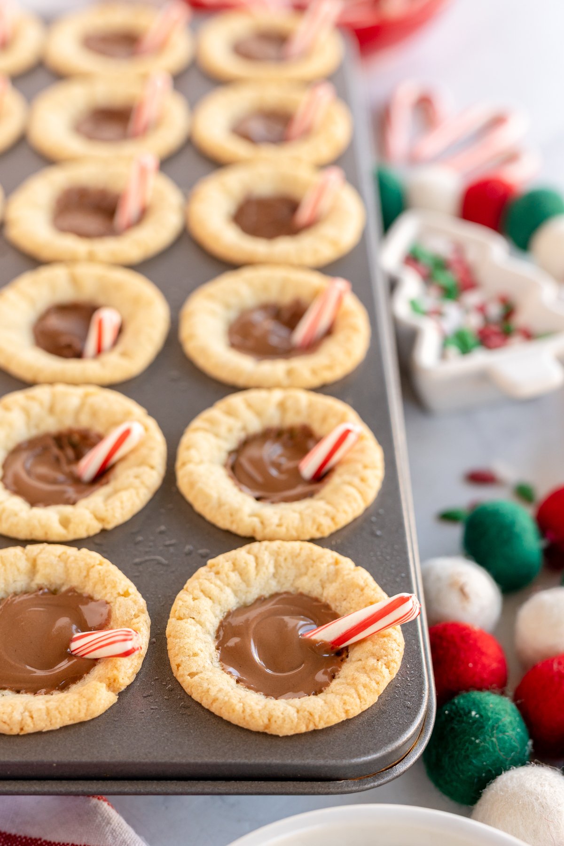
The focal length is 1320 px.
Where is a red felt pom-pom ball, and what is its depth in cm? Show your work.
Location: (465, 660)
Opposite edges: (429, 635), (504, 686)
Size in pixels = √((504 − 429)² + (686 − 635)²) = 91 px
True size ≈ 2.0 cm
Depth = focal length × true size / size in pixels = 1320 × 2.0 / 91 = 29.0 cm
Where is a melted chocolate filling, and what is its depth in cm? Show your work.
Location: (278, 646)
Opposite edges: (217, 632), (342, 661)
Size in pixels = √((342 − 217)² + (661 − 632)²) = 128 px
True size ≈ 2.7 cm
Depth = focal length × true size / size in pixels = 1320 × 2.7 / 128 = 27.8 cm
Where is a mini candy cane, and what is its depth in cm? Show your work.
Location: (367, 621)
Opposite edges: (302, 637), (419, 603)
Size in pixels = √((419 − 302)² + (637 − 603)²) = 122 px
True size ≈ 2.5 cm
Depth = focal length × true size / size in pixels = 1320 × 2.5 / 122 = 27.0 cm
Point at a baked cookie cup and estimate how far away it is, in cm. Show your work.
Location: (268, 581)
Opposite edges: (170, 615), (402, 657)
Size in pixels = √((402 − 170)² + (657 − 615)²) = 236 px
True size ≈ 4.9 cm
Depth = focal length × true size / size in pixels = 1320 × 4.9 / 236 = 27.4 cm
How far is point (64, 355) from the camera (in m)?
0.335
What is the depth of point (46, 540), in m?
0.291
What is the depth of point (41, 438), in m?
0.314
